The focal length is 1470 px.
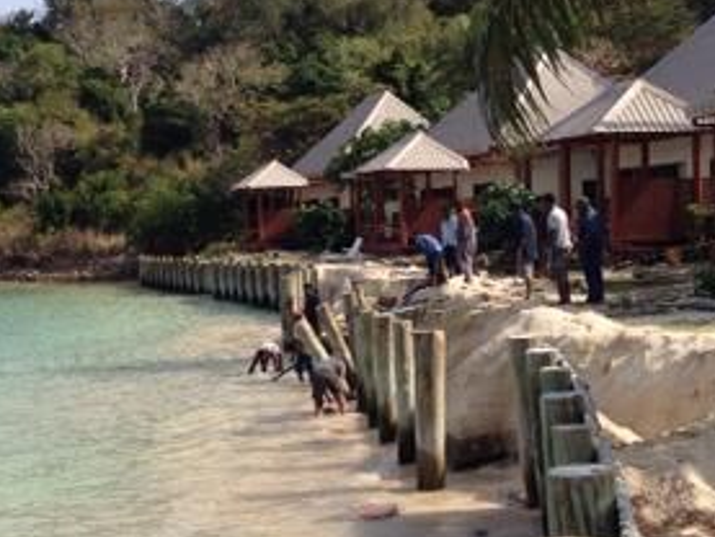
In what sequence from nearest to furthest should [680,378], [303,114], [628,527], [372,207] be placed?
[628,527] → [680,378] → [372,207] → [303,114]

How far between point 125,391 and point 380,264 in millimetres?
12216

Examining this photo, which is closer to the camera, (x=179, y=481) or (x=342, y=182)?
(x=179, y=481)

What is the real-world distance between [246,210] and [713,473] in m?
45.8

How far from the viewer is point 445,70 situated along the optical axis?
164 ft

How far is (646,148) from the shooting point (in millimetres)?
29010

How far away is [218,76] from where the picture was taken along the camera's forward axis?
6632 centimetres

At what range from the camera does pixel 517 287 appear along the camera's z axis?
2359cm

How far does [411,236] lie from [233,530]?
2554 centimetres

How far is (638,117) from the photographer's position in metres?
24.0

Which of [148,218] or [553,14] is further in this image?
[148,218]

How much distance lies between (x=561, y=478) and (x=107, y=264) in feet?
179

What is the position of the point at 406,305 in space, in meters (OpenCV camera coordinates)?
(0.70, 0.54, 21.51)

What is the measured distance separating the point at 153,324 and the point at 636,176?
40.0 ft

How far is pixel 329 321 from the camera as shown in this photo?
70.9ft

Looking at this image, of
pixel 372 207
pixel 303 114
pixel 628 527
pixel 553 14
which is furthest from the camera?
pixel 303 114

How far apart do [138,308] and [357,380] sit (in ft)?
75.4

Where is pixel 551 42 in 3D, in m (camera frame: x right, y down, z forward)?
(1.26, -1.48, 9.68)

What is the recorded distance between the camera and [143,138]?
220ft

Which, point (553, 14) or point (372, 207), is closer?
point (553, 14)

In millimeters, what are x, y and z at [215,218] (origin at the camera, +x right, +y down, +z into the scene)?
(-5460, -1936, 56056)

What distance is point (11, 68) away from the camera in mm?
74387

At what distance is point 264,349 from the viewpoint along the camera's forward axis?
916 inches
